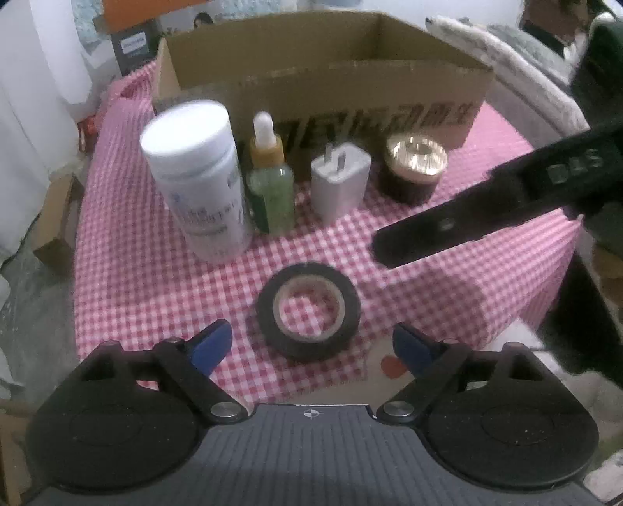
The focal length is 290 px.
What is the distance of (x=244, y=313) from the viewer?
0.194 meters

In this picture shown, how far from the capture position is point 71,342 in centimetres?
59.6

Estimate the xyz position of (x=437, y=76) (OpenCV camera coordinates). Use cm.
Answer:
(10.6, -15.4, 19.7)

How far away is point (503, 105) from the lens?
21.51 inches

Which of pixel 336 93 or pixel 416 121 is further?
pixel 416 121

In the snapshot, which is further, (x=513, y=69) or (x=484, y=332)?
(x=513, y=69)

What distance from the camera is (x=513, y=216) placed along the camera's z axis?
8.6 centimetres

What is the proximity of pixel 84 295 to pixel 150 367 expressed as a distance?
0.182 metres

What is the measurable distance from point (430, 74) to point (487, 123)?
8.79 inches

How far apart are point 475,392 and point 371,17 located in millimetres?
456

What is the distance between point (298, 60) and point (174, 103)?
275 millimetres

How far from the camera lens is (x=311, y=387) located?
0.552 ft

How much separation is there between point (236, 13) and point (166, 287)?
5.891 feet

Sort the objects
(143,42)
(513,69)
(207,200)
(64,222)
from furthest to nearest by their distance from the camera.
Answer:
(143,42) → (64,222) → (513,69) → (207,200)

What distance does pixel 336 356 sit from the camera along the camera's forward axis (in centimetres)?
17.9

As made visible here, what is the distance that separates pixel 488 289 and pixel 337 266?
123 mm

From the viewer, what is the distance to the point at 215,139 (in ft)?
0.440

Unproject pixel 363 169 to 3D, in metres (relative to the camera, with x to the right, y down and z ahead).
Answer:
(0.037, -0.065, 0.208)

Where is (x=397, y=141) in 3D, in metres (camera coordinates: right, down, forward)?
(0.072, -0.099, 0.229)

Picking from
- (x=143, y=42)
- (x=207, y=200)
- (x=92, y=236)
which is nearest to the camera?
(x=207, y=200)

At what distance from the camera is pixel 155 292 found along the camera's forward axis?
0.653 feet

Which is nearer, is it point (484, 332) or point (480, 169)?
point (484, 332)

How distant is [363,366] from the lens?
176 millimetres
